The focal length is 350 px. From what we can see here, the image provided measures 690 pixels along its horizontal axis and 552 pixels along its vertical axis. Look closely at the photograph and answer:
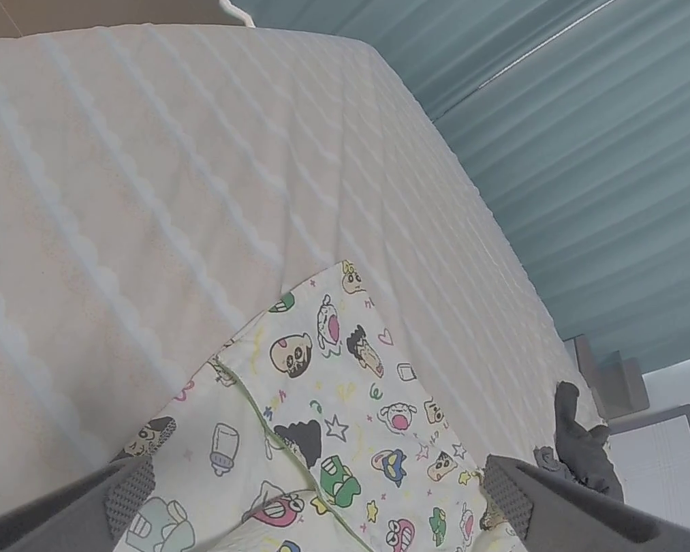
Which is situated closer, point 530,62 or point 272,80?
point 272,80

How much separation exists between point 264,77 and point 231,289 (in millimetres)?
380

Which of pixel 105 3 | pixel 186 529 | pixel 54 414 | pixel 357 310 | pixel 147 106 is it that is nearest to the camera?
pixel 54 414

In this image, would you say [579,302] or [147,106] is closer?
[147,106]

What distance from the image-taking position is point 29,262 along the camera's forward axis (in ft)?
0.607

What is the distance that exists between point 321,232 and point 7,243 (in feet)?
1.051

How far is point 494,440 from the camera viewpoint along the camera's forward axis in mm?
555

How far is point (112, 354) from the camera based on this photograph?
207mm

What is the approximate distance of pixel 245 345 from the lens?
28.3 centimetres

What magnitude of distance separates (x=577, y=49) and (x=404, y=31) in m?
0.647

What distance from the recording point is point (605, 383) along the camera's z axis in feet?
5.208

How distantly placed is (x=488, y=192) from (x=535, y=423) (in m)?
0.987

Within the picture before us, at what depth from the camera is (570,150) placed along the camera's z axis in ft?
3.953

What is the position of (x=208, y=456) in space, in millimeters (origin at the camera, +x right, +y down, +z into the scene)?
(-96, 128, 221)

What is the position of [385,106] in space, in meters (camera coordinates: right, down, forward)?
(0.103, -0.419, 0.828)

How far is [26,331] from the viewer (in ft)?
0.555

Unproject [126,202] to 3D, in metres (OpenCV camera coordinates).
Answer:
(-0.182, -0.063, 0.260)

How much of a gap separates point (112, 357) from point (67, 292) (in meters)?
0.056

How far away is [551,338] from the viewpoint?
1.130 m

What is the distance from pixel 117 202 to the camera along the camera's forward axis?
253mm

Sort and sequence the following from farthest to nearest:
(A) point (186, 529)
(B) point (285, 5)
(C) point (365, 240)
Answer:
(B) point (285, 5)
(C) point (365, 240)
(A) point (186, 529)

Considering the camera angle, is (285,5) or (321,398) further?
(285,5)

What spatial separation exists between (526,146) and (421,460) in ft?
4.256
